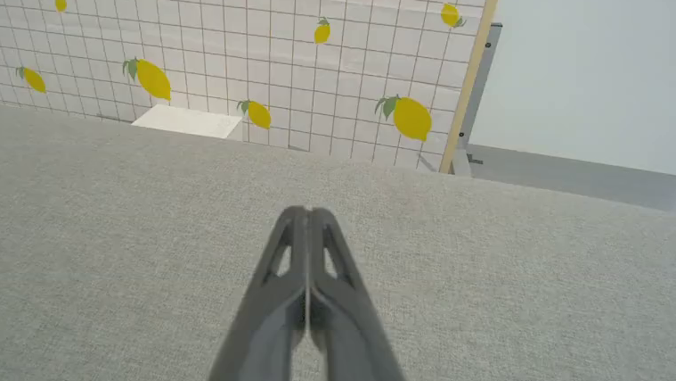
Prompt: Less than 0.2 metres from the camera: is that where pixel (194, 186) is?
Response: Nope.

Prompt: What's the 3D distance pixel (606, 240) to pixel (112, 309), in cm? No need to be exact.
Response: Approx. 37 centimetres.

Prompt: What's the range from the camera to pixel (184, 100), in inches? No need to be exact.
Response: Approx. 38 inches.

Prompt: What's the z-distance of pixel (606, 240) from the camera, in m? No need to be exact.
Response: Approx. 0.38 metres.

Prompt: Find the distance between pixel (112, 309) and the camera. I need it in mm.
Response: Approx. 254 millimetres.

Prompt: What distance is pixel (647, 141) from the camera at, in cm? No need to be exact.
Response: Approx. 105 centimetres.

